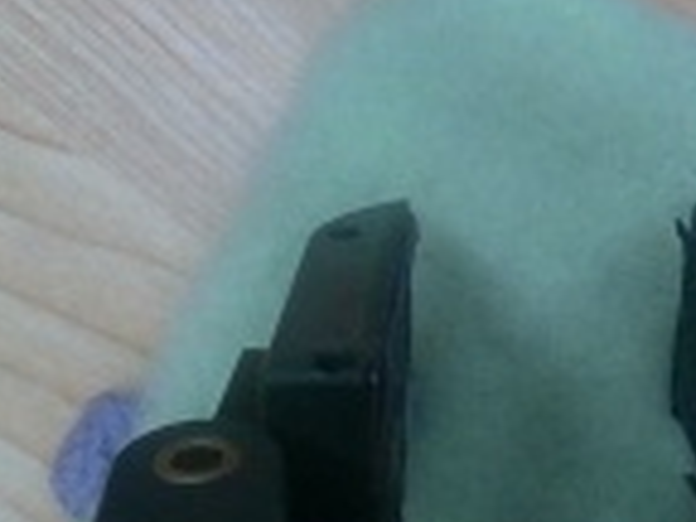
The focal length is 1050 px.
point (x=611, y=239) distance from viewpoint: 10 centimetres
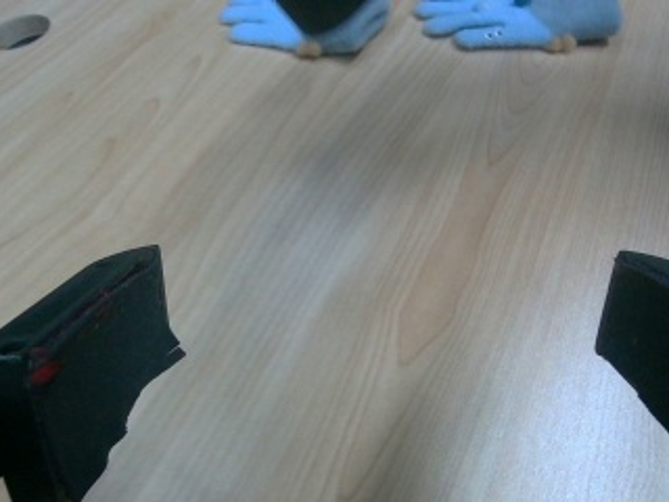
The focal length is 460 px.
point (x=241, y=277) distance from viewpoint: 23 centimetres
